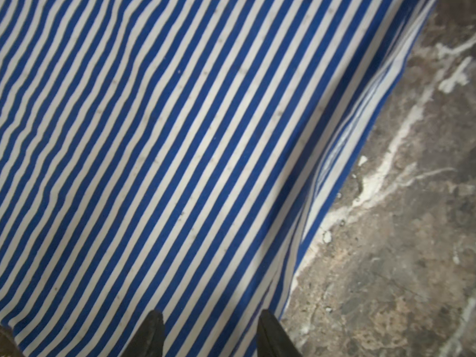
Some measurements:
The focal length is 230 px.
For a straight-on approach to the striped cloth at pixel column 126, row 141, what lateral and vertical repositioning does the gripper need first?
Left 49 millimetres and up 54 millimetres
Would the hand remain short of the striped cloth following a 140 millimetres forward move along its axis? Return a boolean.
False
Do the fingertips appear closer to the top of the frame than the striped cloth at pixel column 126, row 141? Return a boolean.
False
